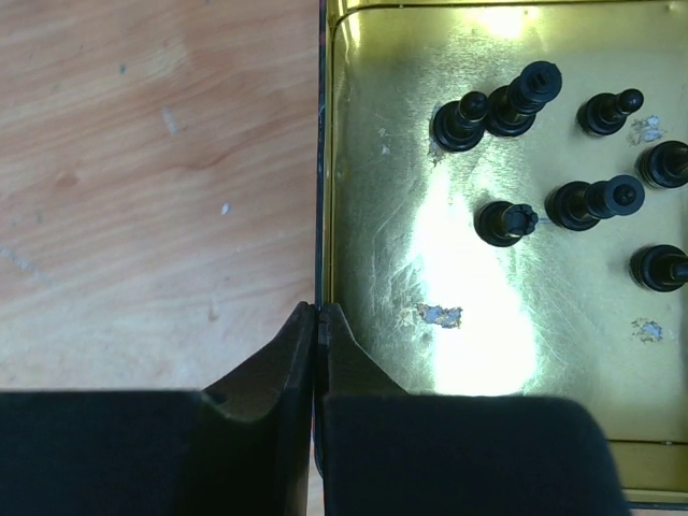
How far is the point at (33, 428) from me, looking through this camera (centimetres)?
approx. 3.2 cm
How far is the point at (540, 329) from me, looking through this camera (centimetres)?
approx. 18.5 cm
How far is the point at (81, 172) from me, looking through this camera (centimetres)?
approx. 19.2 cm
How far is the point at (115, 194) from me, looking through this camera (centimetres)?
approx. 19.3 cm
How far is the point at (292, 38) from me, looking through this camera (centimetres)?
approx. 18.5 cm
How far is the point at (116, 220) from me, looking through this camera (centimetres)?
approx. 19.4 cm
